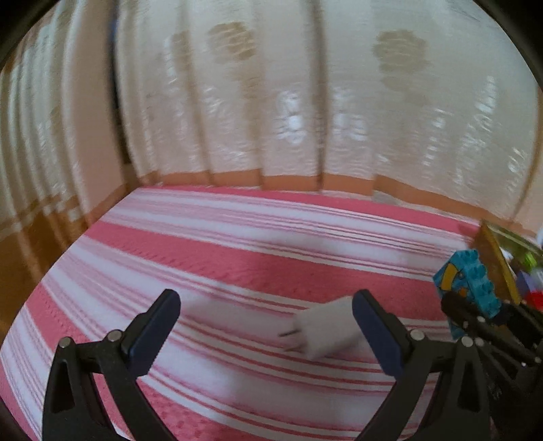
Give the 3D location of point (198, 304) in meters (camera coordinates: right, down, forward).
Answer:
(-0.062, 0.066, 0.175)

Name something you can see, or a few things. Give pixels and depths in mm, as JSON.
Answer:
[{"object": "white charger plug", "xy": [325, 329], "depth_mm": 130}]

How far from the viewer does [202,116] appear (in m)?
0.289

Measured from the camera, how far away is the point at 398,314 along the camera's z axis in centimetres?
15.4

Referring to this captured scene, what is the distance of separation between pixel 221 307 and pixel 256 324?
0.117ft

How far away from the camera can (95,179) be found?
11.22 inches

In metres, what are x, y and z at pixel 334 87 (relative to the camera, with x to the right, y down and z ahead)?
(0.089, -0.189, 0.211)

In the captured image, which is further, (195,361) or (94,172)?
(94,172)

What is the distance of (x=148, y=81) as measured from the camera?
248 millimetres

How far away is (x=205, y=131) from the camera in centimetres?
30.6

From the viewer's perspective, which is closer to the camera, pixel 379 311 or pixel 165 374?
pixel 379 311

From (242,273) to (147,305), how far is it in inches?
4.07

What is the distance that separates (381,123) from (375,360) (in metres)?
0.322

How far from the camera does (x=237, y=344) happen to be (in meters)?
0.145

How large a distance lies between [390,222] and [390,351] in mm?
260

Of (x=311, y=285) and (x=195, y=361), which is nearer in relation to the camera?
(x=195, y=361)

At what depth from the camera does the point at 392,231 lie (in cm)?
25.3

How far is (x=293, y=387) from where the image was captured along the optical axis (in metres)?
0.115
